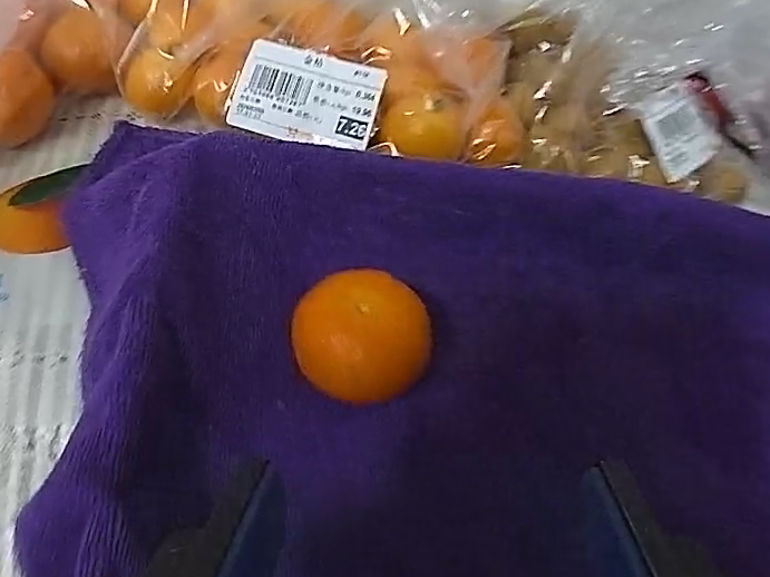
Looking at the oval orange fruit at (x=361, y=328), how wide is it? Reply in plain English.
In reality, the oval orange fruit at (x=361, y=328) is 4.0 centimetres wide.
